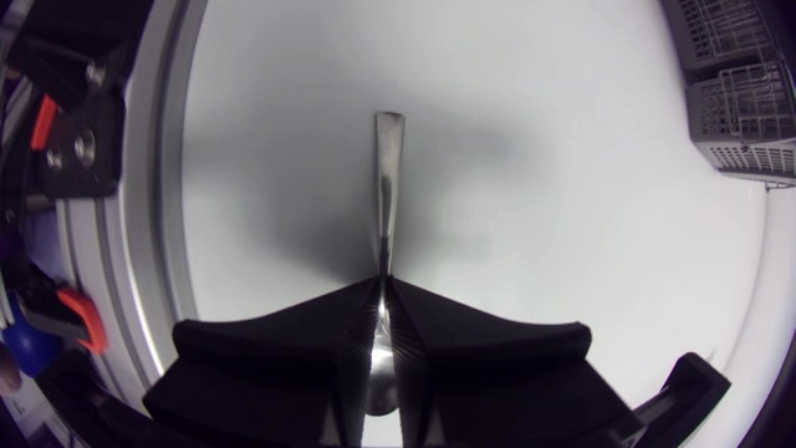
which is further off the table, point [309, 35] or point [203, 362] Point [203, 362]
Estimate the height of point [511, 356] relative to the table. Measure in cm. 8.0 cm
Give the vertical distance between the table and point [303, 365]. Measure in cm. 7.9 cm
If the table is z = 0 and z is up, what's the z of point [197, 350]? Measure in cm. 7.9 cm
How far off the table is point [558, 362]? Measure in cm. 7.9 cm
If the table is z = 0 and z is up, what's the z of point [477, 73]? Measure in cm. 0.0 cm
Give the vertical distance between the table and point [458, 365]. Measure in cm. 8.0 cm
